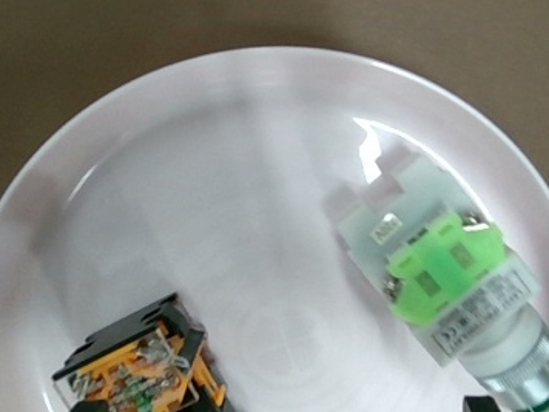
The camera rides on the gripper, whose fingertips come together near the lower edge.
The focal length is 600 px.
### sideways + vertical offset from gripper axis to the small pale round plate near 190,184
The gripper should go 3.0 cm to the left and 5.9 cm up.

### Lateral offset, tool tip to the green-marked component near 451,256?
It comes to 4.4 cm to the right.

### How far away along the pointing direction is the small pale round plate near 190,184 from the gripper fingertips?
Around 2.3 cm to go.

